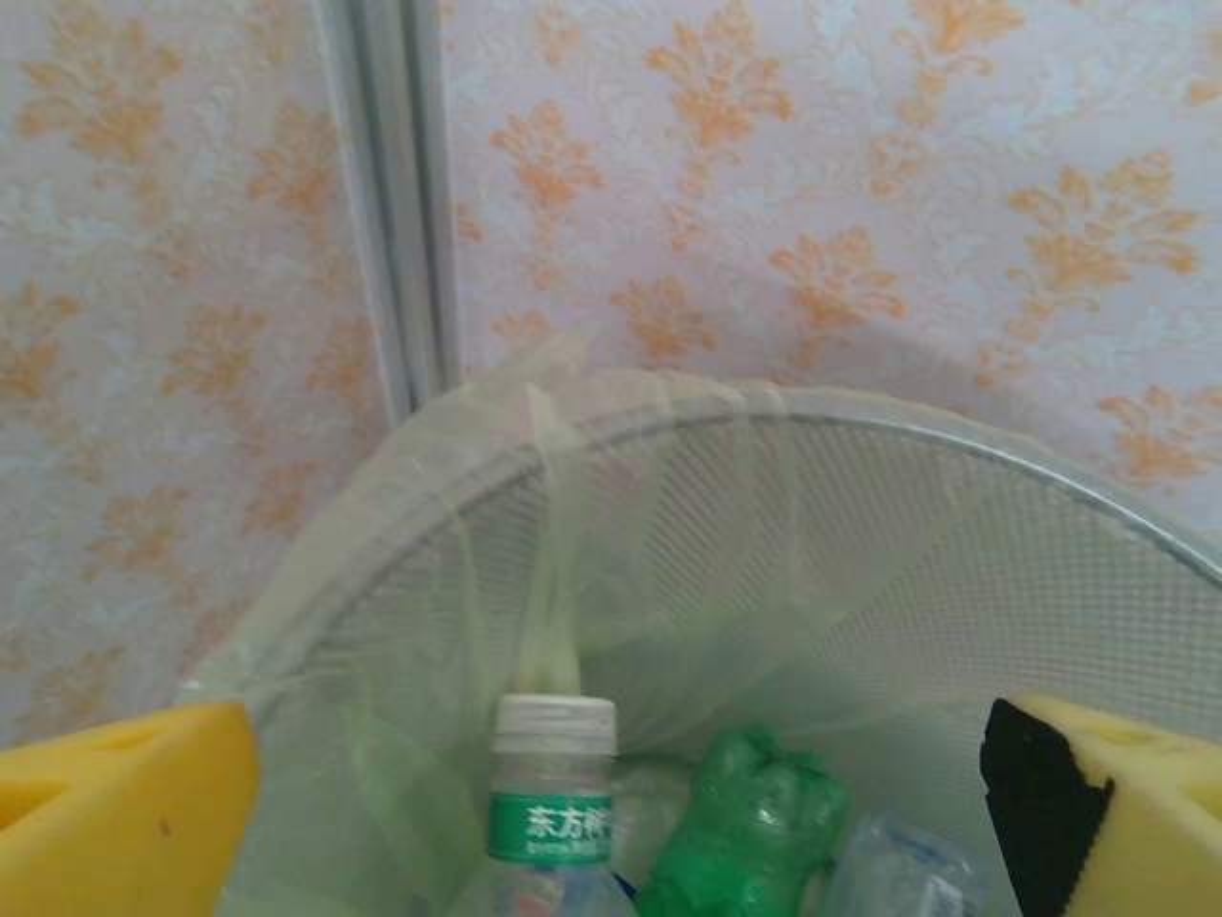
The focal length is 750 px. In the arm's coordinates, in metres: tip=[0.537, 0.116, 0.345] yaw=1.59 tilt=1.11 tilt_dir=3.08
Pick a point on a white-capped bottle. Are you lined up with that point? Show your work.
White-capped bottle: pixel (554, 803)
Where the gripper would land if lowered vertically: (535, 901)
Gap right in the picture ≈ 0.003 m
Gap up in the picture ≈ 0.025 m
Picture right, in the arm's axes = (cos(yaw), sin(yaw)) = (cos(1.59), sin(1.59)) = (-0.019, 1.000)
Picture up, in the arm's axes = (-sin(yaw), cos(yaw)) = (-1.000, -0.019)
Move = gap right * picture right + gap up * picture up = 0.003 * (-0.019, 1.000) + 0.025 * (-1.000, -0.019) = (-0.025, 0.003) m
Target = tip + move = (0.537, 0.116) + (-0.025, 0.003) = (0.512, 0.119) m
Length of the move = sqrt((-0.025)^2 + 0.003^2) = 0.025 m
Lined up (within 0.02 m)? 0.025 >= 0.02, so no
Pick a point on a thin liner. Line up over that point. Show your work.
Thin liner: pixel (547, 554)
Where the gripper would land if lowered vertically: (535, 901)
Gap right in the picture ≈ -0.006 m
Gap up in the picture ≈ 0.069 m
Picture right, in the arm's axes = (cos(yaw), sin(yaw)) = (cos(1.59), sin(1.59)) = (-0.019, 1.000)
Picture up, in the arm's axes = (-sin(yaw), cos(yaw)) = (-1.000, -0.019)
Move = gap right * picture right + gap up * picture up = -0.006 * (-0.019, 1.000) + 0.069 * (-1.000, -0.019) = (-0.069, -0.007) m
Target = tip + move = (0.537, 0.116) + (-0.069, -0.007) = (0.468, 0.109) m
Length of the move = sqrt((-0.069)^2 + (-0.007)^2) = 0.069 m
Lined up before moving (within 0.02 m)? 0.069 >= 0.02, so no
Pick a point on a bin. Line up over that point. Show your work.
Bin: pixel (862, 497)
Where the gripper would land if lowered vertically: (535, 901)
Gap right in the picture ≈ 0.080 m
Gap up in the picture ≈ 0.088 m
Picture right, in the arm's axes = (cos(yaw), sin(yaw)) = (cos(1.59), sin(1.59)) = (-0.019, 1.000)
Picture up, in the arm's axes = (-sin(yaw), cos(yaw)) = (-1.000, -0.019)
Move = gap right * picture right + gap up * picture up = 0.080 * (-0.019, 1.000) + 0.088 * (-1.000, -0.019) = (-0.090, 0.078) m
Target = tip + move = (0.537, 0.116) + (-0.090, 0.078) = (0.447, 0.194) m
Length of the move = sqrt((-0.090)^2 + 0.078^2) = 0.119 m
Lined up before moving (within 0.02 m)? 0.119 >= 0.02, so no
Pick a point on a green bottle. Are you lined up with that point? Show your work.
Green bottle: pixel (749, 812)
Where the gripper would land if lowered vertically: (535, 901)
Gap right in the picture ≈ 0.088 m
Gap up in the picture ≈ 0.040 m
Picture right, in the arm's axes = (cos(yaw), sin(yaw)) = (cos(1.59), sin(1.59)) = (-0.019, 1.000)
Picture up, in the arm's axes = (-sin(yaw), cos(yaw)) = (-1.000, -0.019)
Move = gap right * picture right + gap up * picture up = 0.088 * (-0.019, 1.000) + 0.040 * (-1.000, -0.019) = (-0.042, 0.087) m
Target = tip + move = (0.537, 0.116) + (-0.042, 0.087) = (0.495, 0.203) m
Length of the move = sqrt((-0.042)^2 + 0.087^2) = 0.097 m
Lined up (within 0.02 m)? 0.097 >= 0.02, so no
